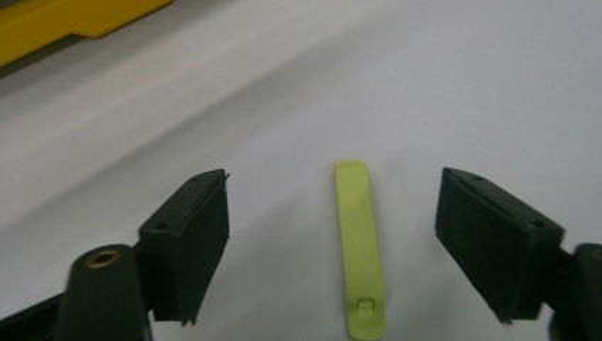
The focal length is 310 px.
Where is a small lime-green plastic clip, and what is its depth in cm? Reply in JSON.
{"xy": [364, 283], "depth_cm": 10.6}
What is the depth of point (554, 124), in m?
0.14
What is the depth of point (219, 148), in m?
0.14
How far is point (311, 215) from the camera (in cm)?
12.7
